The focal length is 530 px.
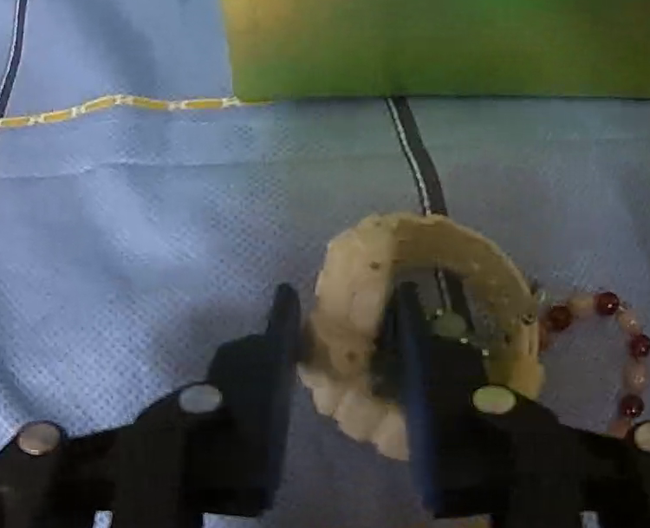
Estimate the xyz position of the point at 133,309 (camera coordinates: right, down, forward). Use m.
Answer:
(-0.057, 0.015, 0.154)

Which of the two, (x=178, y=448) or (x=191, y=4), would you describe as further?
(x=191, y=4)

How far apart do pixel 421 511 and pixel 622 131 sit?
16.1cm

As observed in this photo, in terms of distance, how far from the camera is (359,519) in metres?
0.133

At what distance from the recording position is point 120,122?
183mm

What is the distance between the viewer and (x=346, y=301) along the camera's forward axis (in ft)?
0.379

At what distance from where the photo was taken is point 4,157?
0.177m

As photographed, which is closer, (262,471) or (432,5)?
(262,471)

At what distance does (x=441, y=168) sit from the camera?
0.177m

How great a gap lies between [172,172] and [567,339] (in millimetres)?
140

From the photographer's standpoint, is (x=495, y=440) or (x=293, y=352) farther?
(x=293, y=352)

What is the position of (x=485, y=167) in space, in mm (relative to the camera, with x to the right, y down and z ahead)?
(56, -33, 178)

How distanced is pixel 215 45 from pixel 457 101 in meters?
0.101

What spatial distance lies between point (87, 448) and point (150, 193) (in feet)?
0.361

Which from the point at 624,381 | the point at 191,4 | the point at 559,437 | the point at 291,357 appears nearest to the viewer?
the point at 559,437

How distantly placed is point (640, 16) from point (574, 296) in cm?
10.2

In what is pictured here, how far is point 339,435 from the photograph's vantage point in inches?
5.61

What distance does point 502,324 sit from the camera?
0.416 ft

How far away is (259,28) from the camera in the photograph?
155 mm

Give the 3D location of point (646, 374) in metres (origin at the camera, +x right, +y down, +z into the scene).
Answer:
(0.102, 0.040, 0.148)

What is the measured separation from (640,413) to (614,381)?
0.015 m

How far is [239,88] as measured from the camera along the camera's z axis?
7.16 inches

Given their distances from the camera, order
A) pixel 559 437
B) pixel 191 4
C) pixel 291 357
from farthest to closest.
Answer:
pixel 191 4 > pixel 291 357 > pixel 559 437
